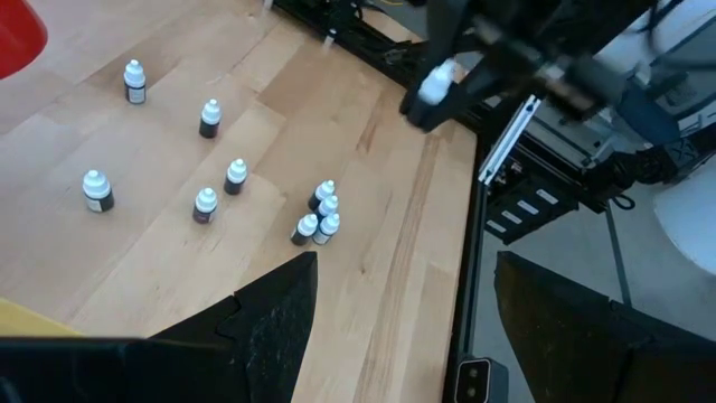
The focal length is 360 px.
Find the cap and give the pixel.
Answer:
(440,82)

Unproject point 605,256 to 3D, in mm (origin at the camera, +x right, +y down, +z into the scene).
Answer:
(1473, 310, 2162)

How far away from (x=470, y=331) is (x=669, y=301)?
2.599 metres

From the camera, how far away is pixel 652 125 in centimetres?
242.2

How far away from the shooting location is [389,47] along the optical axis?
59.9 cm

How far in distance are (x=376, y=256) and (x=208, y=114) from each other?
0.236 metres

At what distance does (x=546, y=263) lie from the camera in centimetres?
187.7

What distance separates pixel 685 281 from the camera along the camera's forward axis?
8.051 feet

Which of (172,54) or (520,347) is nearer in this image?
(520,347)

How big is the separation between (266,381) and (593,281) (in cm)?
234.5

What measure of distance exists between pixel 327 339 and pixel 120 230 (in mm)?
209

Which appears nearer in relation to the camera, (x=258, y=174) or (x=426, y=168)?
(x=258, y=174)

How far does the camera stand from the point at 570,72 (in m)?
0.222

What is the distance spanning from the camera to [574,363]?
0.061 metres

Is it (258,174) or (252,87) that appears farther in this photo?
(252,87)

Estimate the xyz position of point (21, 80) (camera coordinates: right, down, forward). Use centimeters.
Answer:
(-31.8, -11.8, 33.6)

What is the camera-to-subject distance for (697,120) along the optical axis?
250.5cm

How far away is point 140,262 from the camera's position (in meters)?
0.306
